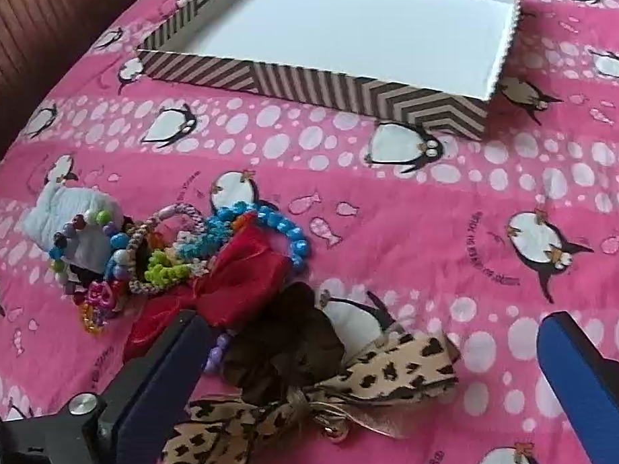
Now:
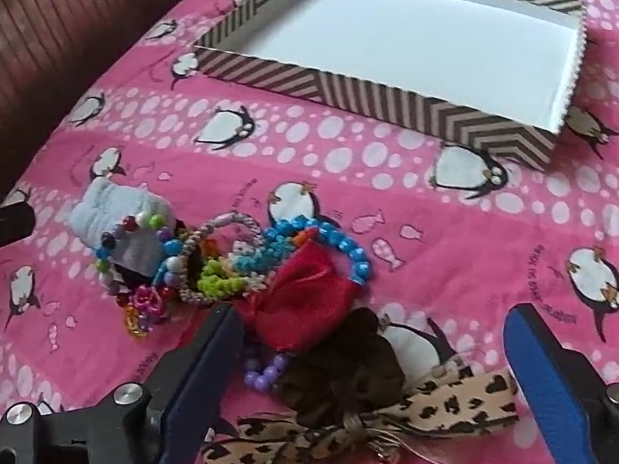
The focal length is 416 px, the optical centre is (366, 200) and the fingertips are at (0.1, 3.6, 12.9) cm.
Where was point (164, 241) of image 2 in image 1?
[111, 236]
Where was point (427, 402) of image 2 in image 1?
[366, 371]
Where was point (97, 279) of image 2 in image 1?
[54, 281]
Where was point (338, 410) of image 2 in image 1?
[282, 386]
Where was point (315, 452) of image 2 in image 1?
[261, 429]
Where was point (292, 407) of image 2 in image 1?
[237, 386]
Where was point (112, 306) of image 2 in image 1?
[69, 305]
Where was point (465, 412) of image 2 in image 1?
[402, 377]
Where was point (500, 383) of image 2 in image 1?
[435, 346]
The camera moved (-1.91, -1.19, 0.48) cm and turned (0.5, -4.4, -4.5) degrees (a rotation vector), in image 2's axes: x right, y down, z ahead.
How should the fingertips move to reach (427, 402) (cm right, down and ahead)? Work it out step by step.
Same point in image 1: (366, 371)
Lens distortion: too large to triangulate
Estimated depth ≈ 16.2 cm
Right of the camera ≈ 2.6 cm
Down from the camera ≈ 8.6 cm
From the fingertips = (right, down, depth) − fingertips = (2.6, 8.6, 16.2) − (0.1, 3.6, 12.9) = (2.5, 5.0, 3.3) cm
Would the fingertips close on that exact spot? no
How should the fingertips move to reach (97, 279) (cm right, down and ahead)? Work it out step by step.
Same point in image 1: (54, 281)
Lens distortion: noticeable, but triangulation still works here
With the camera's turn undone = (54, 281) rotated by (-0.5, 4.4, 4.5) degrees = (96, 258)
Disparity in y = 258 − 279 = -21 px
Pixels from centre = 258 − 200 = 58 px
Depth = (focal length × move down − pixels from centre × move ahead) / disparity = (416 × (-1.19) − 58 × 0.48) / (-21) = (-495.04 − 27.84) / (-21) = -522.88 / (-21) = 24.9 cm
Right of the camera ≈ -19.3 cm
Down from the camera ≈ 5.6 cm
From the fingertips = (right, down, depth) − fingertips = (-19.3, 5.6, 24.9) − (0.1, 3.6, 12.9) = (-19.4, 2.0, 12.0) cm
Would the fingertips close on that exact spot? no
